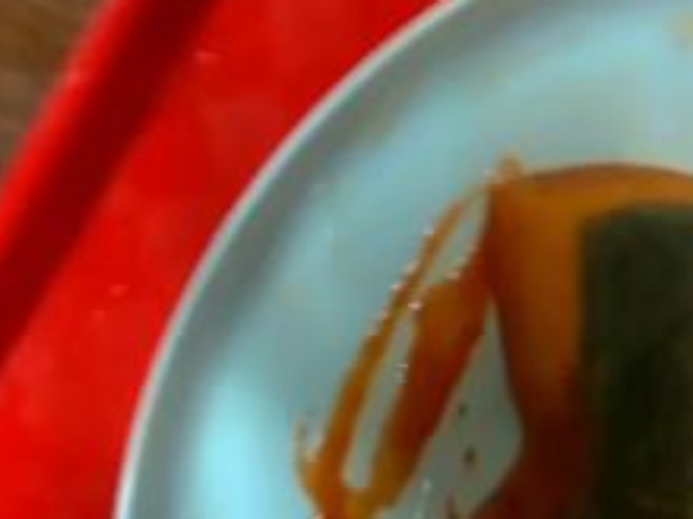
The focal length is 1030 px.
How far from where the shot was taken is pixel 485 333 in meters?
0.161

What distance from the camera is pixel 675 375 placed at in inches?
5.20

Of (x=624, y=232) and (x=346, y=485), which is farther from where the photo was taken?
(x=346, y=485)

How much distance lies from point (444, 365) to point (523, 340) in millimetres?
16

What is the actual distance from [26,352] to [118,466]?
23 millimetres

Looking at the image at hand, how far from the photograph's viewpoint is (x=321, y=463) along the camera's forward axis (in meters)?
0.159

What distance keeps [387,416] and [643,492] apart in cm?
4.2

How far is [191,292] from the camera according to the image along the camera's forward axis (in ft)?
0.481

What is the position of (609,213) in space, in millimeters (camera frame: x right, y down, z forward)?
(33, -6, 134)

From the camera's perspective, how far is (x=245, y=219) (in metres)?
0.147

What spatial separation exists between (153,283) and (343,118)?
0.119 feet

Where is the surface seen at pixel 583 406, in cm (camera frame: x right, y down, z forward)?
(3.0, 1.9, 13.6)

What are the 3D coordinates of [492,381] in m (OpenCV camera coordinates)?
(0.022, 0.019, 0.163)

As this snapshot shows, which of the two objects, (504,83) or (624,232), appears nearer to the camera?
(624,232)

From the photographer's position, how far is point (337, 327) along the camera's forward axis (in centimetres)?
15.5

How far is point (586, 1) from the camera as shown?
154 mm

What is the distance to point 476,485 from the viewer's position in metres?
0.166

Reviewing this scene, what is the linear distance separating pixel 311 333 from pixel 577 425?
41 mm

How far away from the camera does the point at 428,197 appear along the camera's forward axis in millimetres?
155

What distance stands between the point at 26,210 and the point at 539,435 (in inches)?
3.07

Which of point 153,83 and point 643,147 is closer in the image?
point 153,83
